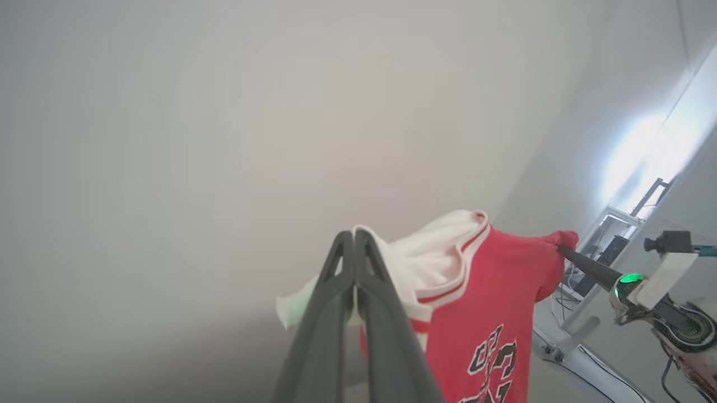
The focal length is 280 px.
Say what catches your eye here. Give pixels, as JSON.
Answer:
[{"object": "red-and-white jersey garment", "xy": [493, 290]}]

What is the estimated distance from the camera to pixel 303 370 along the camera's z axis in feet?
0.178

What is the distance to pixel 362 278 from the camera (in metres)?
0.078
